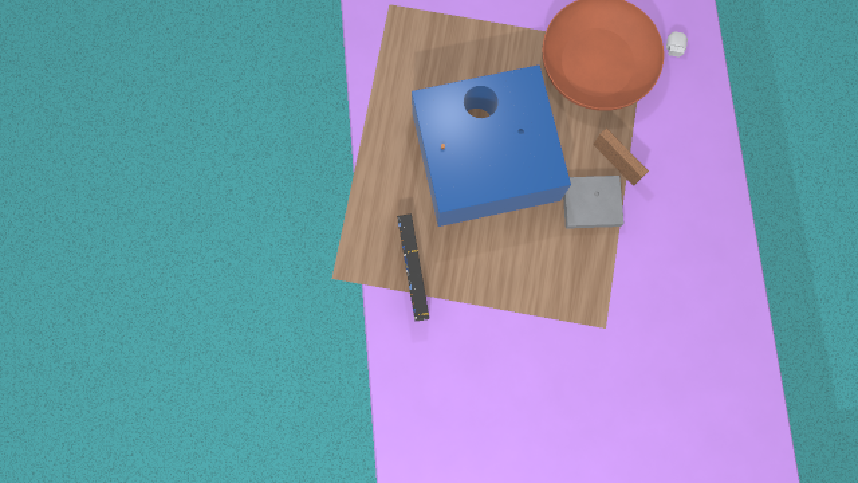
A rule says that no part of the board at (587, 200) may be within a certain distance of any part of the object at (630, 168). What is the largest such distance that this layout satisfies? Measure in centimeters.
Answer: 0.9 centimeters.
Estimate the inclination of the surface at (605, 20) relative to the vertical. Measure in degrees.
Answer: 60°.
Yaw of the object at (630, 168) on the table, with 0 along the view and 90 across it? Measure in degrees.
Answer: 43°.
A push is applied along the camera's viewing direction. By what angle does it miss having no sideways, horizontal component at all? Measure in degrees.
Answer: 11°.
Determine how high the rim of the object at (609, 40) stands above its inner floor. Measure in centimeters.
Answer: 3.2 centimeters.
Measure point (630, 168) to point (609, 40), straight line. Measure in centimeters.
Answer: 19.1 centimeters.
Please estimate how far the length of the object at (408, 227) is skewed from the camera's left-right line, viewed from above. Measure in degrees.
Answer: 80°.
